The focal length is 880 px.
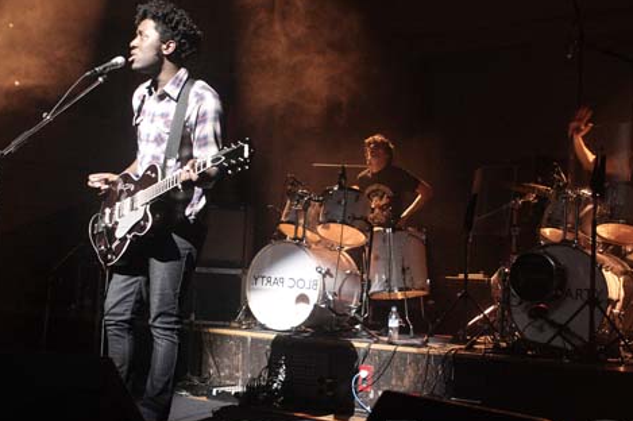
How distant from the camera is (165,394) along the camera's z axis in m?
4.38

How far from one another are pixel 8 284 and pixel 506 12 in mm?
5849

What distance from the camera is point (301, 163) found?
9.88 m

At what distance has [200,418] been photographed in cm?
565

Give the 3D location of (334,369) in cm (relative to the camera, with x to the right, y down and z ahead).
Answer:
(13, 115, 641)

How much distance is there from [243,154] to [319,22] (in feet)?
17.9

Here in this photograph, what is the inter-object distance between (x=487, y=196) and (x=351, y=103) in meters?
2.22

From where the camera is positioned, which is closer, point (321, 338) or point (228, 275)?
point (321, 338)

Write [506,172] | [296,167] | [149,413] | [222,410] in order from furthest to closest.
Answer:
1. [296,167]
2. [506,172]
3. [222,410]
4. [149,413]

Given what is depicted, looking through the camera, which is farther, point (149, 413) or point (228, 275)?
point (228, 275)

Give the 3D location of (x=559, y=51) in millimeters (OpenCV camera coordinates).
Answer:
(2499, -1632, 9143)

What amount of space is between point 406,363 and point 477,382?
0.55m

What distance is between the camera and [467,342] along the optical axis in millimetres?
6783

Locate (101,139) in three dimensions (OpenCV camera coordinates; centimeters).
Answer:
(-233, -77, 948)

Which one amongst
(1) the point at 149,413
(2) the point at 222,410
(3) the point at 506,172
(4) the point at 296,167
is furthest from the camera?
(4) the point at 296,167

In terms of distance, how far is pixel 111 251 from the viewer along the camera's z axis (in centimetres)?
466

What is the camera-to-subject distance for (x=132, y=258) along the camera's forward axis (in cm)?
455

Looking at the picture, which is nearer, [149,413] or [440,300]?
[149,413]

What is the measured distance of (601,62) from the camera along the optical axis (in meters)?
8.96

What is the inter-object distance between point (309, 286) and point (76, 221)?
128 inches

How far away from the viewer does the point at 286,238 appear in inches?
317

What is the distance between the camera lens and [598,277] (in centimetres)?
589

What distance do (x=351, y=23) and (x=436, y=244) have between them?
8.52ft
